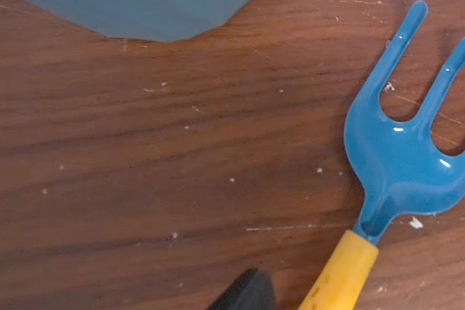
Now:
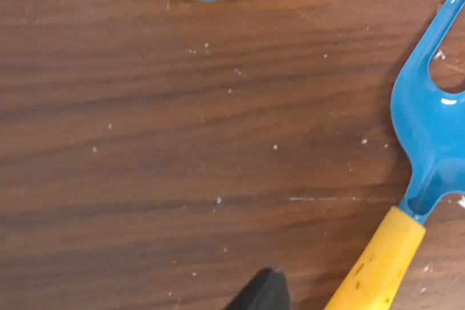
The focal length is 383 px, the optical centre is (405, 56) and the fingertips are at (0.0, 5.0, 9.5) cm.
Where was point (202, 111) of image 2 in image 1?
[158, 148]
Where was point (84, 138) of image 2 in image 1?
[34, 180]
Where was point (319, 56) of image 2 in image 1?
[275, 91]
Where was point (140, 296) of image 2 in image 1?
out of view
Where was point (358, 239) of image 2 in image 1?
[314, 264]
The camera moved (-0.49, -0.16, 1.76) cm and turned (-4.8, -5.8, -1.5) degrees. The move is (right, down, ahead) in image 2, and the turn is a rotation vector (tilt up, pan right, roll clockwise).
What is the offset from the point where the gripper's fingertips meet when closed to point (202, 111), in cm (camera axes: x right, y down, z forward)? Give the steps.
Match in image 1: (158, 148)
Lens distortion: small
Without the rotation = (158, 148) rotated by (4.8, 5.8, 1.5) degrees = (211, 105)
Parallax in x = 211 - 202 = 9 px, too small to triangulate
Estimated depth ≈ 16.8 cm
Right of the camera ≈ -8.9 cm
Down from the camera ≈ 2.2 cm
From the fingertips = (right, down, depth) - fingertips = (-8.9, 2.2, 16.8) - (0.0, 5.0, 9.5) = (-8.9, -2.8, 7.3) cm
Would the fingertips close on that exact spot? no
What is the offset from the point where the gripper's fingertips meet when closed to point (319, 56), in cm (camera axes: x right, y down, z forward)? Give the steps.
Match in image 1: (275, 91)
Lens distortion: small
Without the rotation = (275, 91) rotated by (4.8, 5.8, 1.5) degrees = (317, 55)
Parallax in x = 317 - 319 = -2 px, too small to triangulate
Estimated depth ≈ 18.2 cm
Right of the camera = (x - centre x) · depth / focal length = (319 - 405) · 18.2 / 383 = -4.1 cm
Down from the camera = (y - centre y) · depth / focal length = (56 - 56) · 18.2 / 383 = 0.0 cm
From the fingertips = (right, down, depth) - fingertips = (-4.1, 0.0, 18.2) - (0.0, 5.0, 9.5) = (-4.1, -5.0, 8.7) cm
Would the fingertips close on that exact spot? no
